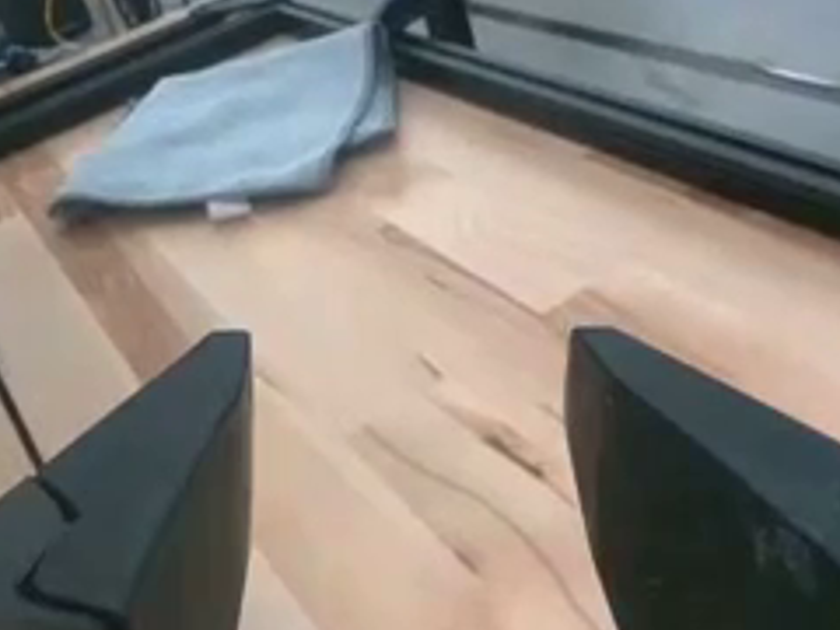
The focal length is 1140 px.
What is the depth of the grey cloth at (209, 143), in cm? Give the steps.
True size ≈ 18.8 cm
Opposite edges: (64, 185), (395, 92)
Size in the image = sqrt((395 - 64)^2 + (185 - 92)^2) = 344 px
Depth = focal length * true size / size in the image = 1140 * 18.8 / 344 = 62.3 cm
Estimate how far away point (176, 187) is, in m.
0.586
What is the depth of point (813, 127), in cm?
218.4
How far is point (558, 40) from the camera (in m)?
2.966
